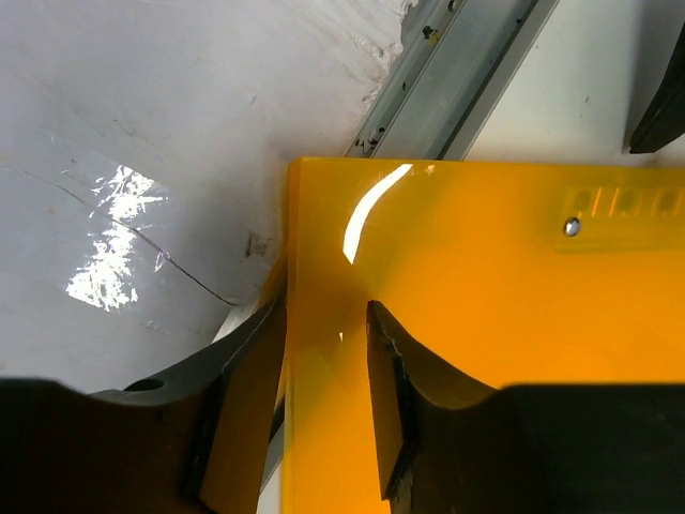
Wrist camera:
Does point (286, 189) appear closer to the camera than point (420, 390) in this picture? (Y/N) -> N
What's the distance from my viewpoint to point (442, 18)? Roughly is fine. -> about 16 cm
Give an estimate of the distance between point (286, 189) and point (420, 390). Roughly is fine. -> about 9 cm
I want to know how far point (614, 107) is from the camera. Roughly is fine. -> about 18 cm
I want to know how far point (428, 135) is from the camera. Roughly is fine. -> about 16 cm
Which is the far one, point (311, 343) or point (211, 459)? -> point (311, 343)
